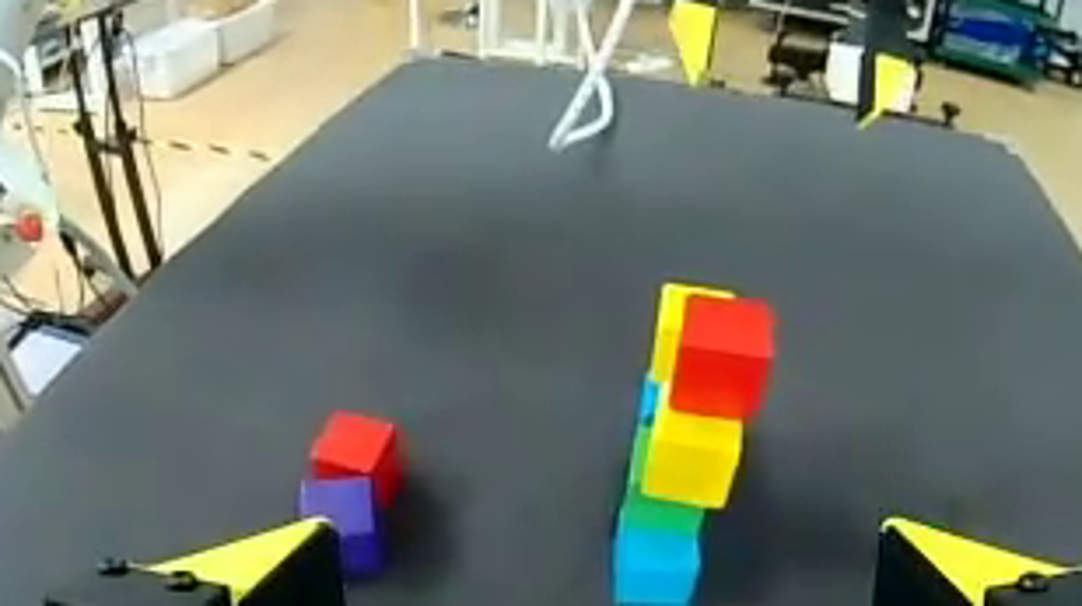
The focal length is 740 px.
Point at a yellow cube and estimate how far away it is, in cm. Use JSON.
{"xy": [695, 453], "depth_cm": 24.3}
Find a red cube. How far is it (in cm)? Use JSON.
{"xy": [726, 359], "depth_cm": 23.6}
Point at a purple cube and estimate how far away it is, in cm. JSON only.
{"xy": [327, 499], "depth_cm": 27.1}
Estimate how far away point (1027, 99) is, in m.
3.442
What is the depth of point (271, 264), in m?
0.448
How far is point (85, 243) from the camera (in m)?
0.695
